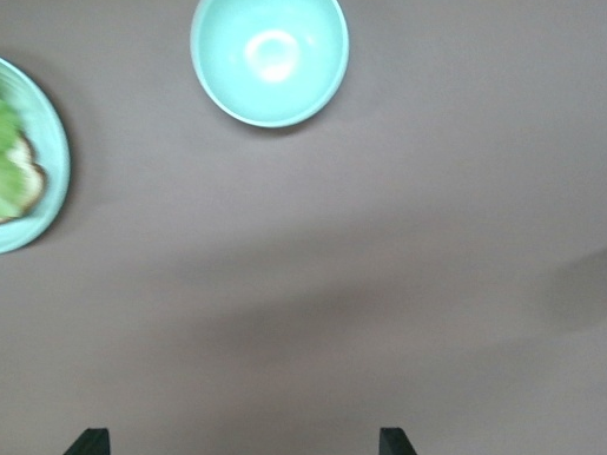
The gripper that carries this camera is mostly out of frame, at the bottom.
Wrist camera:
Am I, at my fingertips, closer than 29 cm to the green bowl seen at (269, 39)?
(A) No
(B) Yes
A
